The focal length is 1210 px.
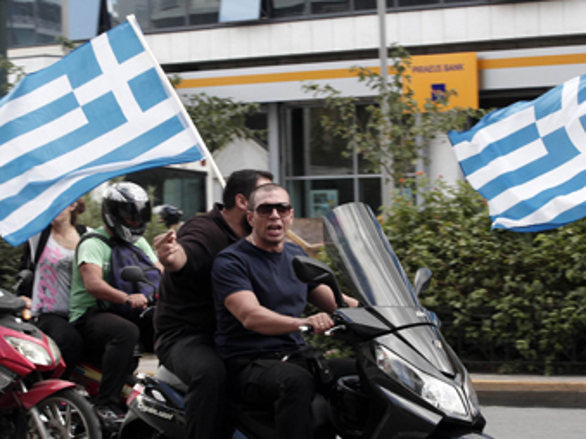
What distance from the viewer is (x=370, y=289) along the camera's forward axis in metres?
4.74

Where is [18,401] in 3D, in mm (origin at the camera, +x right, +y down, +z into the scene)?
(-1630, 1081, 7136)

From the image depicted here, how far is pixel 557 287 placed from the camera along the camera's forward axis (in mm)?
10753

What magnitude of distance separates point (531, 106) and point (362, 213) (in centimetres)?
278

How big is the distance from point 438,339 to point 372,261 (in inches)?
16.4

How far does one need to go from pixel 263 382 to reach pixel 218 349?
35cm

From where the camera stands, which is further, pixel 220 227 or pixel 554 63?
pixel 554 63

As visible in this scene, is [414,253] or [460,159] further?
[414,253]

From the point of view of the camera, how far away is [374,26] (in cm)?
2937

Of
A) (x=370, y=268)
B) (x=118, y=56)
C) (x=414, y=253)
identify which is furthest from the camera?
(x=414, y=253)

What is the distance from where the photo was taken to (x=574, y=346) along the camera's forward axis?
1072 centimetres

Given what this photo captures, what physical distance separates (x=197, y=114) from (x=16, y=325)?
2193 cm

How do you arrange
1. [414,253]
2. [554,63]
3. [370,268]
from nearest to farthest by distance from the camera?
[370,268] → [414,253] → [554,63]

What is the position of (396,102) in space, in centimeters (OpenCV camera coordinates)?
(152, -171, 1790)

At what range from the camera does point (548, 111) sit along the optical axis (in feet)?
23.9

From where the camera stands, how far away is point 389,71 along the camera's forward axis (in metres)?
19.7

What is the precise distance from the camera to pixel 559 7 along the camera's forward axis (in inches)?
1076

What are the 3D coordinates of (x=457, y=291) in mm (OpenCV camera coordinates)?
(1492, 653, 11046)

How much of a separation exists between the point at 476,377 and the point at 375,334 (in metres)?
6.36

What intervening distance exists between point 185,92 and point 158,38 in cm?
238

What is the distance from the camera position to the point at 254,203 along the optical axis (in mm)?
4989

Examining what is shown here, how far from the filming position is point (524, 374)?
10.9 meters

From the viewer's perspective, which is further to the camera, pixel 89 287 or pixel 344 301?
pixel 89 287
